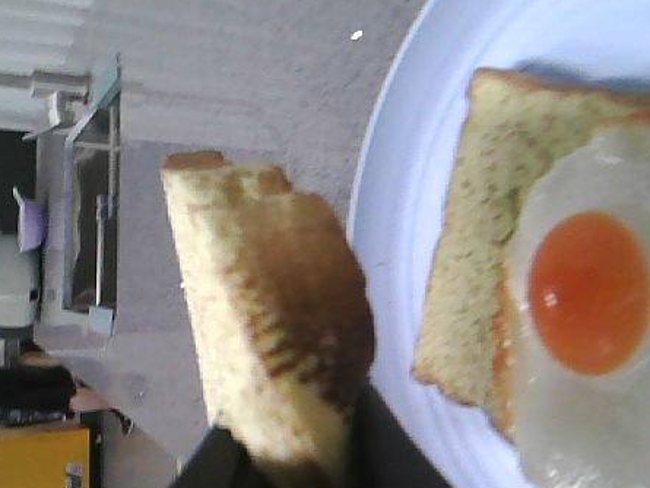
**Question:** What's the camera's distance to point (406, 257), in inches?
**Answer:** It's about 12.0 inches away.

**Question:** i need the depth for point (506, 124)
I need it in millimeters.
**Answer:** Roughly 242 millimeters from the viewpoint.

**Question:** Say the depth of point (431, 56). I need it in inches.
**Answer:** About 10.8 inches.

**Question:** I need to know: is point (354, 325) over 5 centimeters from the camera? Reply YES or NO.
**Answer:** YES

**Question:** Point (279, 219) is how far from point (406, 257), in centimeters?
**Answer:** Around 21.0 centimeters.

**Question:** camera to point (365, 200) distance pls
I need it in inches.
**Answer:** Estimated at 12.0 inches.

